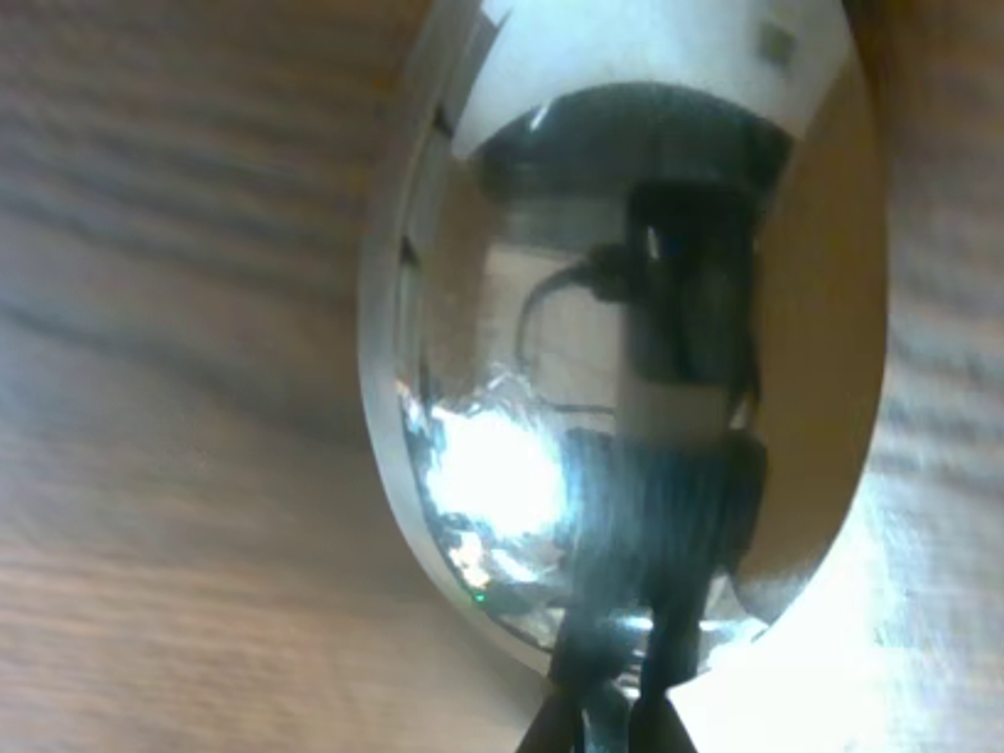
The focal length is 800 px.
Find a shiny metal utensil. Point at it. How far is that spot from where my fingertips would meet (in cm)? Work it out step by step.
Where the fingertips would meet: pixel (600, 730), depth ≈ 9.5 cm
Shiny metal utensil: pixel (622, 298), depth ≈ 6.9 cm
Forward = object depth - fingertip depth = 6.9 - 9.5 = -2.6 cm
Right of the fingertips ≈ 0.2 cm
Down from the fingertips ≈ -4.7 cm
Distance = sqrt(forward^2 + right^2 + down^2) = sqrt((-2.6)^2 + 0.2^2 + (-4.7)^2) = 5.4 cm
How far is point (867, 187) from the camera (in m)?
0.065
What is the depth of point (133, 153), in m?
0.065
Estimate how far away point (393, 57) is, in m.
0.062
